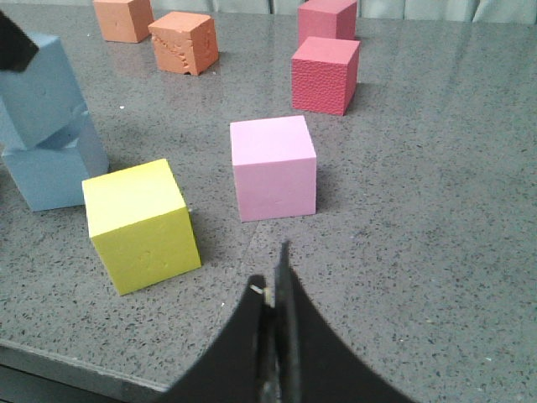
If a curtain were drawn across the photo starting from the left edge, would the yellow cube at (138,217) be hidden before the centre is?
Answer:
yes
Starting at the pink cube at (273,153) in the picture, which horizontal direction leads toward the yellow cube at (138,217), left or right?
Answer:
left
